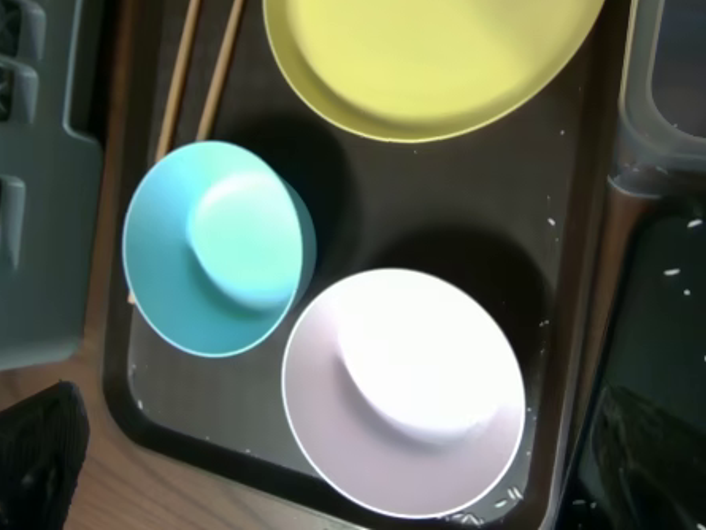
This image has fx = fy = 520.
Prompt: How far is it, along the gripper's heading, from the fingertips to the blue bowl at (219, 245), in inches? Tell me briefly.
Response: 9.1 inches along the approach axis.

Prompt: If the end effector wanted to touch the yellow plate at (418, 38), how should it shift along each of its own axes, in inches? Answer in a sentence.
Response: Travel 1.8 inches to the right, 2.2 inches up and 9.2 inches forward.

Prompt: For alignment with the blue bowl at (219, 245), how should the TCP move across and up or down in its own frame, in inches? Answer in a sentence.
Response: Aligning the claw with the blue bowl at (219, 245) in the tool frame takes 3.0 inches to the left and 2.7 inches down.

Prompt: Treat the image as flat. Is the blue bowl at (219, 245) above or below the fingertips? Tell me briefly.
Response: In the image, the blue bowl at (219, 245) is above the fingertips.

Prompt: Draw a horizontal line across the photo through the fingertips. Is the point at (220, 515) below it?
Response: Yes.

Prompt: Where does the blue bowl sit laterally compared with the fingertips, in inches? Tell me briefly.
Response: Estimate: 3.0 inches to the left.

